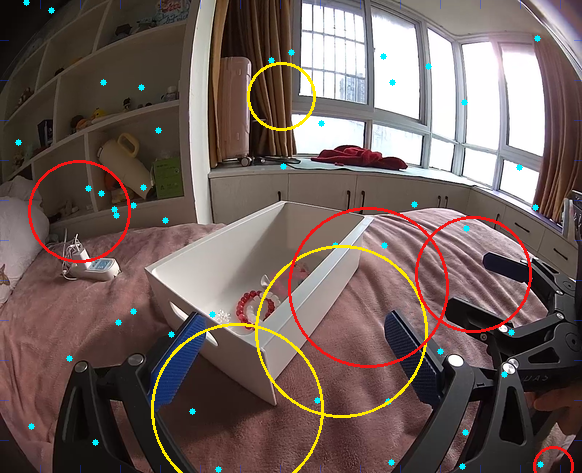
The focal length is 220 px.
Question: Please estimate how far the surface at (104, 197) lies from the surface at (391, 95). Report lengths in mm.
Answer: Around 2106 mm.

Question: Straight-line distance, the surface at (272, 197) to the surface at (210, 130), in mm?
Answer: Around 441 mm.

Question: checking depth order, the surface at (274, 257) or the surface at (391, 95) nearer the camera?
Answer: The surface at (274, 257).

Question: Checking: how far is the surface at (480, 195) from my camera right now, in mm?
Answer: Around 1169 mm.

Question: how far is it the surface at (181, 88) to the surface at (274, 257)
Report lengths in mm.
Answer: Around 545 mm.

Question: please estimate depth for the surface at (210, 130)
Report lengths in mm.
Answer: Around 870 mm.

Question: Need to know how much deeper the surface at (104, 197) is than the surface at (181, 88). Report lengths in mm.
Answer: Around 113 mm.

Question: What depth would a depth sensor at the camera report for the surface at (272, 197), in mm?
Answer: Around 1014 mm.

